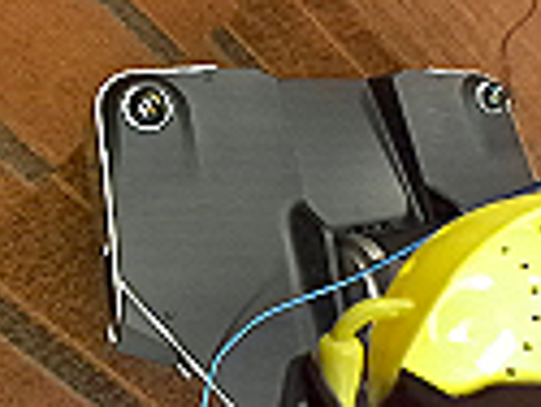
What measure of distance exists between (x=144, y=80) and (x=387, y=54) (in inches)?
27.57

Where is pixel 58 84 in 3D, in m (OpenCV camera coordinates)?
(-0.370, -0.209, 0.693)

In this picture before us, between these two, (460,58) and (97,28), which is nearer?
(97,28)

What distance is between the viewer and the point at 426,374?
147mm

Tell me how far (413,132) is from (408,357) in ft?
1.631

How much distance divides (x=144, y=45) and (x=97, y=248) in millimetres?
394

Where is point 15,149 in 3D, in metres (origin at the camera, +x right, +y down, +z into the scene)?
(-0.422, -0.090, 0.657)

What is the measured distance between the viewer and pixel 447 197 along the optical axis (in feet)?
1.902

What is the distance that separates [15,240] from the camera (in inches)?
25.01

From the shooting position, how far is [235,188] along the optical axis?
45.9cm

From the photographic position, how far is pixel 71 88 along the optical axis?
699 mm

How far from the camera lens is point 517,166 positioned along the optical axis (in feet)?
2.074

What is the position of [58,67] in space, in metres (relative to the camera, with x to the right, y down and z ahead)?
(-0.373, -0.240, 0.697)

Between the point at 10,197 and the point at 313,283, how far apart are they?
0.524 metres

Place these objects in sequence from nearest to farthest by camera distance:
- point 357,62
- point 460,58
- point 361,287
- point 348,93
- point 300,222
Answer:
point 361,287 < point 300,222 < point 348,93 < point 357,62 < point 460,58

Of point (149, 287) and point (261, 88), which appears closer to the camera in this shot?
point (149, 287)

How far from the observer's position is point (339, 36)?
0.914 meters

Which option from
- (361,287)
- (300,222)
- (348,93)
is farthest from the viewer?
(348,93)

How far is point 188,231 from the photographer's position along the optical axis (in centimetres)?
43.2

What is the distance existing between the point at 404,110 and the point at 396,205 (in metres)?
0.152

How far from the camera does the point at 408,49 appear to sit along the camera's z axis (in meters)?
0.983

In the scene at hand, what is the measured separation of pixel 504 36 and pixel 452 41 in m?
0.203

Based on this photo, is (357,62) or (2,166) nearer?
(2,166)
